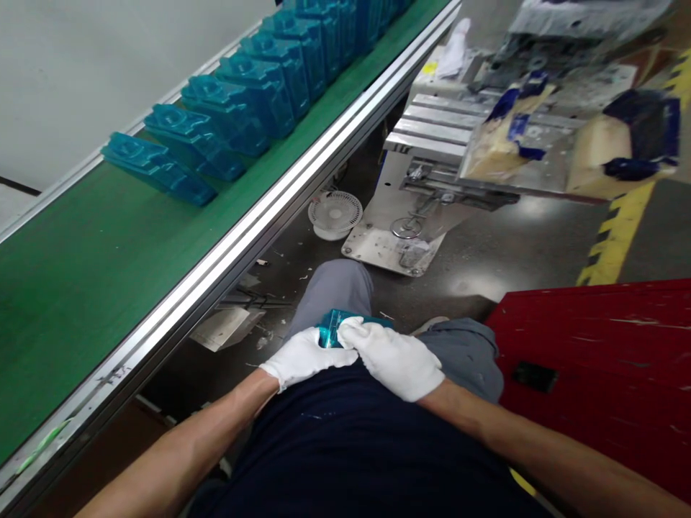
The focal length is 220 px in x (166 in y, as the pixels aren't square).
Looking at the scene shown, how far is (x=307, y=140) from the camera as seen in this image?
408 millimetres

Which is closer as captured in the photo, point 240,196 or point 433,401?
point 433,401

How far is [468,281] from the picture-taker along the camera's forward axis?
1.202 meters

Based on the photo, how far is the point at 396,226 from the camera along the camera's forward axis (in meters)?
0.763

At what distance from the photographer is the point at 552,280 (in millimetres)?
1263

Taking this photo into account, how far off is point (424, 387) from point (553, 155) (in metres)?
0.389

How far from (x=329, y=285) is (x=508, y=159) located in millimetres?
363

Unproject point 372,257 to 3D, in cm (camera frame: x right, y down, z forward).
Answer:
(11.7, -0.8, 106.3)

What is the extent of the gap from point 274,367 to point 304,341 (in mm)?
60

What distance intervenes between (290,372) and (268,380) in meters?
0.029

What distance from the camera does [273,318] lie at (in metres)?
1.123

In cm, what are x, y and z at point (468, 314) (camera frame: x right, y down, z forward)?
(58.9, 35.8, 118.0)

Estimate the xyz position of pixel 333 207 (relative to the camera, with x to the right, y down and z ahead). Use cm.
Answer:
(-6.1, -32.0, 104.4)

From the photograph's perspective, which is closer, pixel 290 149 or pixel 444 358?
pixel 290 149

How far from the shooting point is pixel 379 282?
114.5 centimetres

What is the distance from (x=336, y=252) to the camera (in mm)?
1269

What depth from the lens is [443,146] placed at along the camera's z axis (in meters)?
0.314

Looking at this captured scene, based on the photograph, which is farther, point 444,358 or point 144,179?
point 444,358

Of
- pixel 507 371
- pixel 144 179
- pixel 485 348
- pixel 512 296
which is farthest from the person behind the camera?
pixel 512 296

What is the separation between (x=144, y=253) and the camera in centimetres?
32.7

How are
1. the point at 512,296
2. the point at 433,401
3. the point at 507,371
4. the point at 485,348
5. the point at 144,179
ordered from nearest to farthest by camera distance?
the point at 433,401
the point at 144,179
the point at 485,348
the point at 507,371
the point at 512,296

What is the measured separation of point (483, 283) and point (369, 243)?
2.077 ft

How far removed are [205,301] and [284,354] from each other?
166mm
